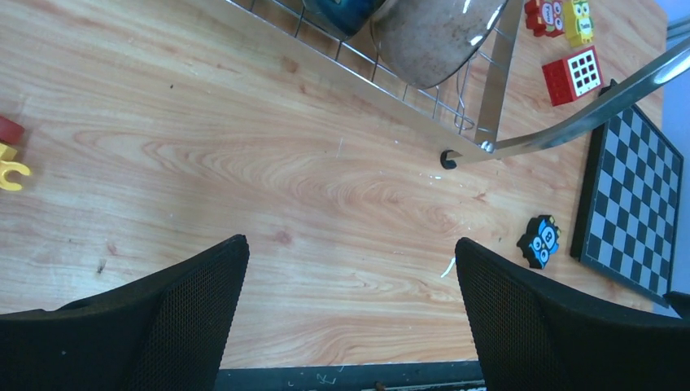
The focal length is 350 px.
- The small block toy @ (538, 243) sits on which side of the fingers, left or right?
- right
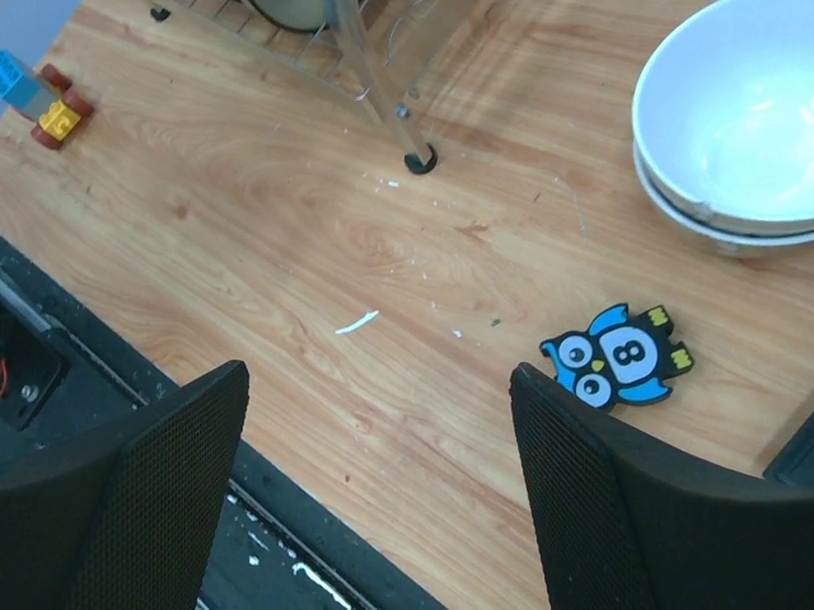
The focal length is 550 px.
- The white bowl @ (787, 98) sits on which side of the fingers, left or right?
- right
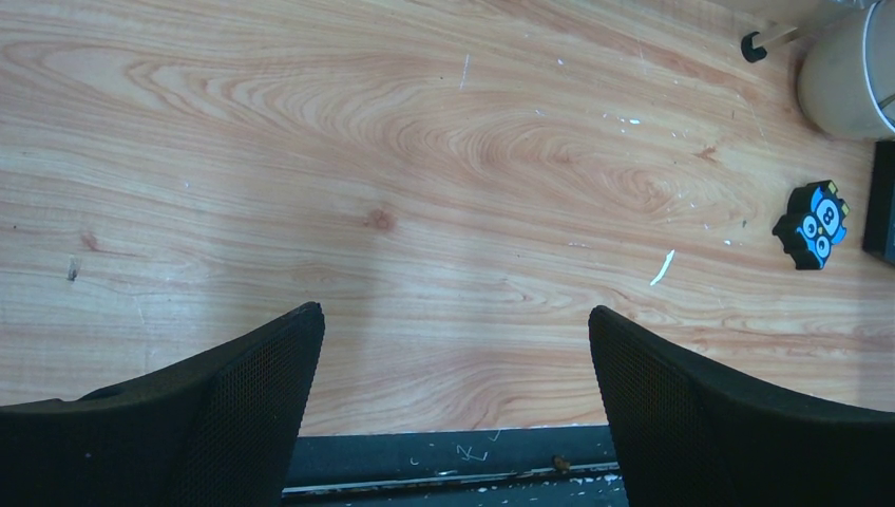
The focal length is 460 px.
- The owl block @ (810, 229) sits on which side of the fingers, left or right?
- right
